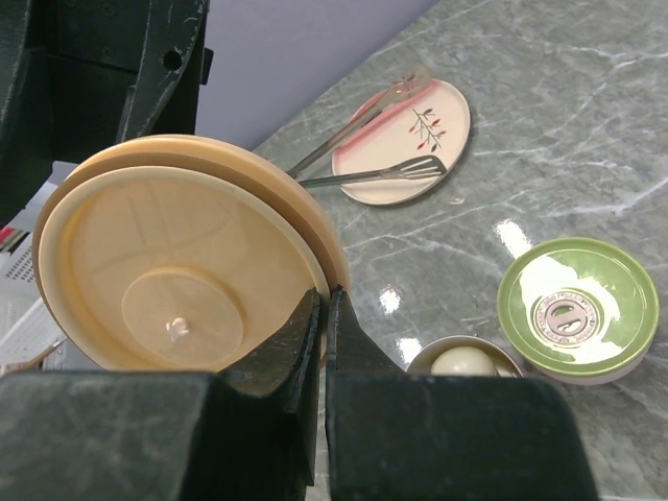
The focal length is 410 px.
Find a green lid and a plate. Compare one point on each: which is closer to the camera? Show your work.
Green lid: at (578, 302), depth ≈ 32.8 cm
Plate: at (430, 124), depth ≈ 56.4 cm
Comparison: 32.8 < 56.4
Closer to the camera: green lid
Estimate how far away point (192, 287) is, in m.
0.146
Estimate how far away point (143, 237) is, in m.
0.142
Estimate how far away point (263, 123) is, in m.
0.788
